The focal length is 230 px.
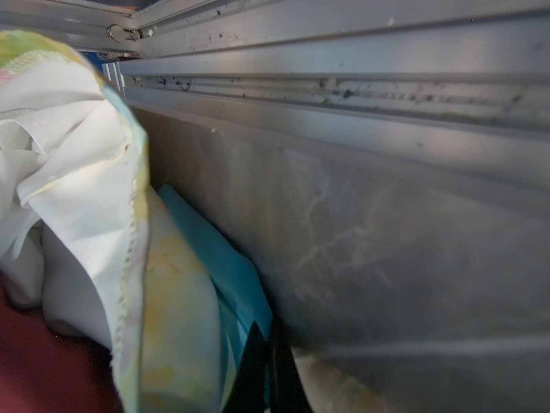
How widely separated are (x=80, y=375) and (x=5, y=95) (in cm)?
12.9

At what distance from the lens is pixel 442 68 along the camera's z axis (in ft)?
0.173

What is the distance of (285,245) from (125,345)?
52mm

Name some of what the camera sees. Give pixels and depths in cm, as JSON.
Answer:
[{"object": "cloth", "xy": [217, 250], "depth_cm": 9.9}]

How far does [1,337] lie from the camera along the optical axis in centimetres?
9.3

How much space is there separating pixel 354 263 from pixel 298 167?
0.095ft

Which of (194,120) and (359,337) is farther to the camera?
(194,120)

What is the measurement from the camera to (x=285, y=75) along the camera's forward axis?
8.7 cm

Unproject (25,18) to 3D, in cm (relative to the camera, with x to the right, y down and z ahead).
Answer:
(-21.0, -14.8, 18.2)

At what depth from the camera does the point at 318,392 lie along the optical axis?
0.091 meters

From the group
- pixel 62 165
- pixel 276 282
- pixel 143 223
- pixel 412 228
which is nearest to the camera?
pixel 412 228

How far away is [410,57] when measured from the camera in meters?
0.057

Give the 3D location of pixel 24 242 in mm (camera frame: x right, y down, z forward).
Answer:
(-138, 19, 123)

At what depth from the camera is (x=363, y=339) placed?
0.068 meters

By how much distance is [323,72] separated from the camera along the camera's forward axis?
7.4 cm

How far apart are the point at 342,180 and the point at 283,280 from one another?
0.045 metres

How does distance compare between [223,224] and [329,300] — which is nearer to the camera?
[329,300]

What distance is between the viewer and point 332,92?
2.95 inches
